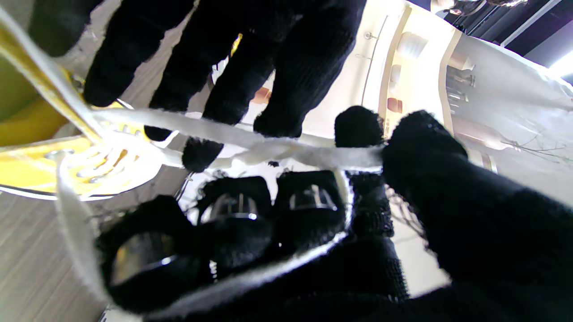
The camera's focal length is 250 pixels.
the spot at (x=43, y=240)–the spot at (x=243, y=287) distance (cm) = 25
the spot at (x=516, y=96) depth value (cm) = 69
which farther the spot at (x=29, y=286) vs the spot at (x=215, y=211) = spot at (x=29, y=286)
